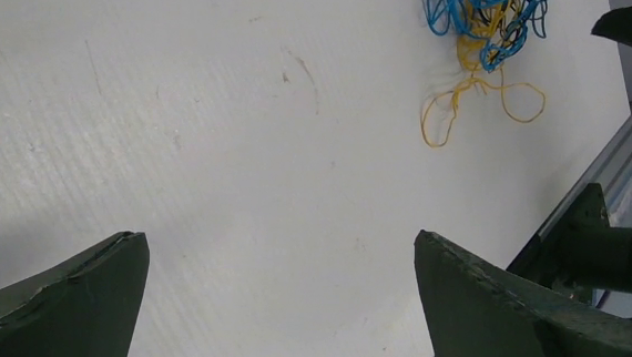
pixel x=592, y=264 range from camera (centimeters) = 47
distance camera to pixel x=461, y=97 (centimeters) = 39
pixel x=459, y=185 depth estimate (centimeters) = 38
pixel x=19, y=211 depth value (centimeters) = 18
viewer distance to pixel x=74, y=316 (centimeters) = 10
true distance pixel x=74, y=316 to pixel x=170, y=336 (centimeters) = 14
